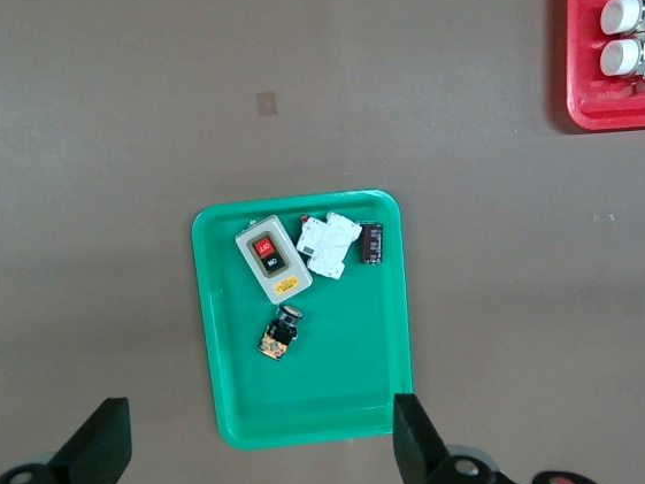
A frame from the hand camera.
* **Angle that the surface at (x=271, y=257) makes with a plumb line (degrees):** 85 deg
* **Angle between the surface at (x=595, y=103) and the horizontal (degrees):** 2 deg
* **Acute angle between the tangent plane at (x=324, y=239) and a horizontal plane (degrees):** 3 deg
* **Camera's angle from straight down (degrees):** 10 deg
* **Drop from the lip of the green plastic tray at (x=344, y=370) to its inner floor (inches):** 0.9 in
